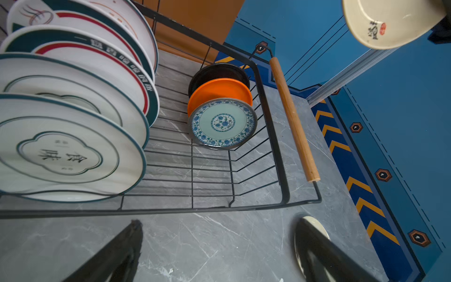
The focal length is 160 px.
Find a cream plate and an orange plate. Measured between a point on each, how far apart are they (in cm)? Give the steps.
Cream plate: pixel (386, 24), depth ≈ 18.0 cm
Orange plate: pixel (221, 87), depth ≈ 32.5 cm
Offset across the image ≈ 18.8 cm
Depth offset = 32.5 − 18.0 = 14.5 cm
Straight-line distance = √(offset across the image² + depth offset²) = √(18.8² + 14.5²) = 23.7 cm
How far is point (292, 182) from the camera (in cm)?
50.0
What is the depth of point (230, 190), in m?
0.38
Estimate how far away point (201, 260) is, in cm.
29.1
